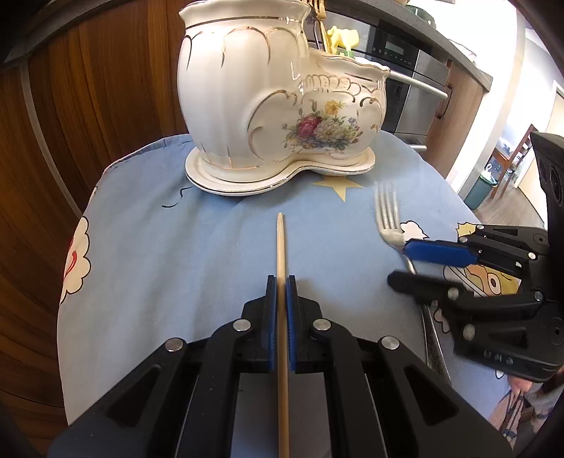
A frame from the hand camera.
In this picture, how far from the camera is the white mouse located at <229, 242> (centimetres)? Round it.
white mouse not found
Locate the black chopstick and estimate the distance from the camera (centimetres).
not in the image
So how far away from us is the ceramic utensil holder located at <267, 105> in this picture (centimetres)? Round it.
11
